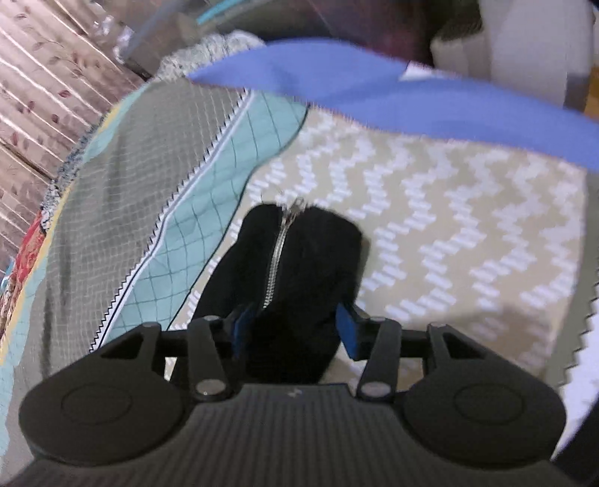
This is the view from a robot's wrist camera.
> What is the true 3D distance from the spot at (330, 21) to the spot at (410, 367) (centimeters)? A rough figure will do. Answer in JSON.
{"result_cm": 38}
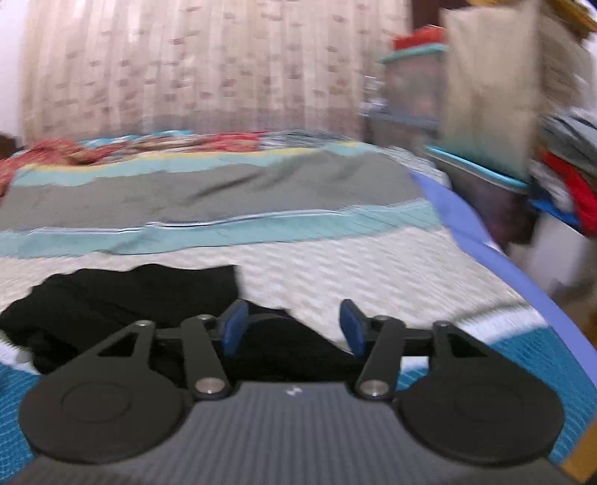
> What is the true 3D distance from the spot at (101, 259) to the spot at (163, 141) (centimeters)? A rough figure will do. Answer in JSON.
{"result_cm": 64}
